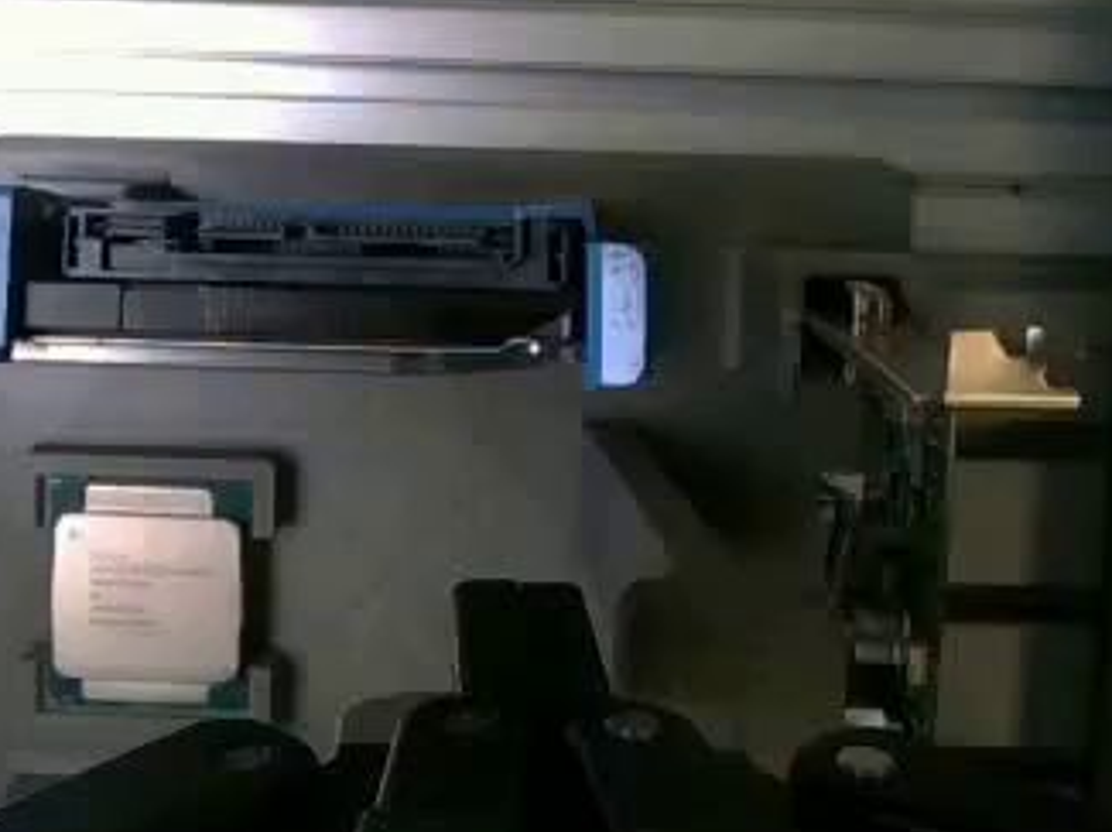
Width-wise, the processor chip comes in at four centimetres.
